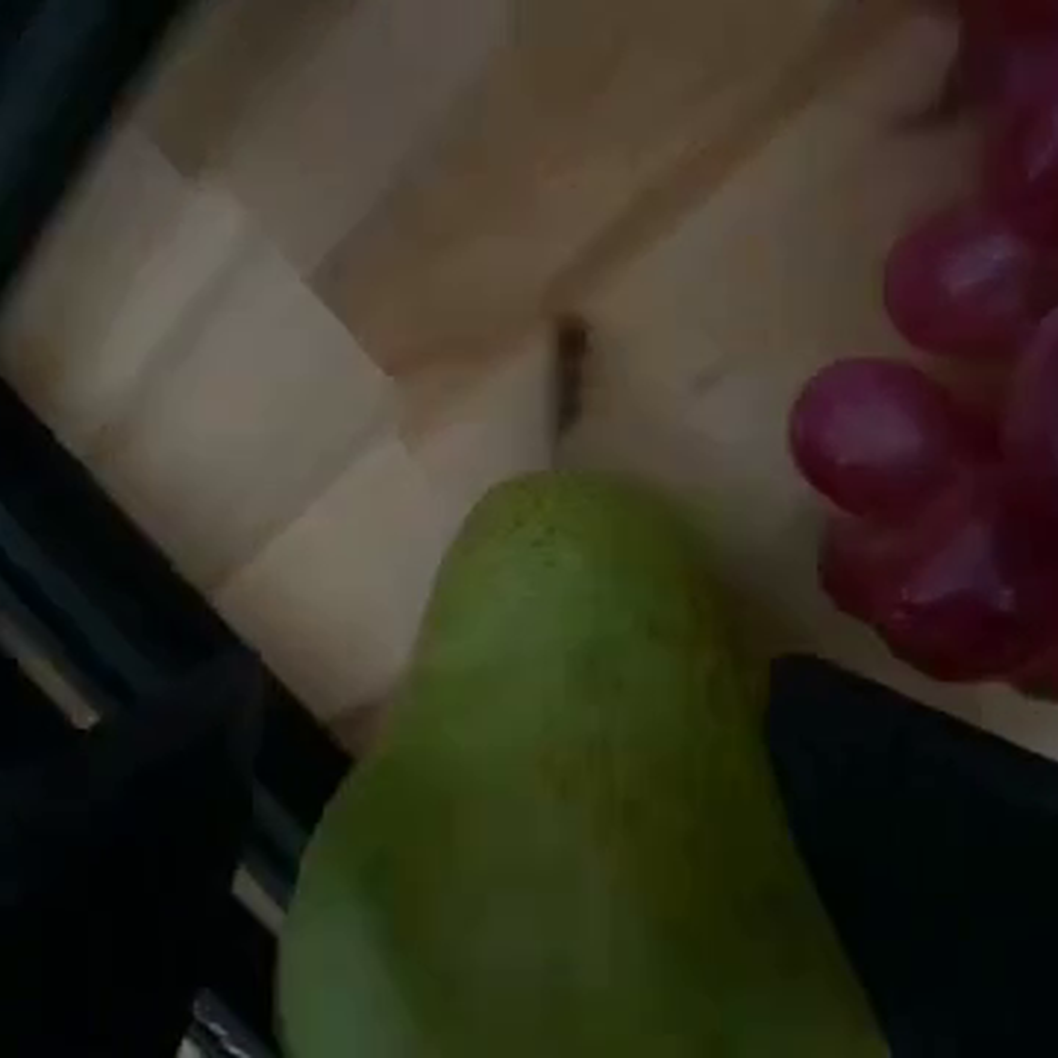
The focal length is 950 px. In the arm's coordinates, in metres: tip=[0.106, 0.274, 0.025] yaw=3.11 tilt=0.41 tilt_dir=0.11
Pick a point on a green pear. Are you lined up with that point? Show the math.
Green pear: at (574, 794)
Going straight down, the gripper lands at: (535, 704)
Error right in the image ≈ 0.009 m
Error up in the image ≈ 0.001 m
Image right, in the arm's axes = (cos(yaw), sin(yaw)) = (cos(3.11), sin(3.11)) = (-1.000, 0.032)
Image up, in the arm's axes = (-sin(yaw), cos(yaw)) = (-0.032, -1.000)
Move = error right × image right + error up × image up = 0.009 × (-1.000, 0.032) + 0.001 × (-0.032, -1.000) = (-0.009, -0.001) m
New position = tip + move = (0.106, 0.274) + (-0.009, -0.001) = (0.097, 0.273) m
Distance to move = √((-0.009)² + (-0.001)²) = 0.009 m
Lined up (within 0.02 m)? 0.009 < 0.02, so yes
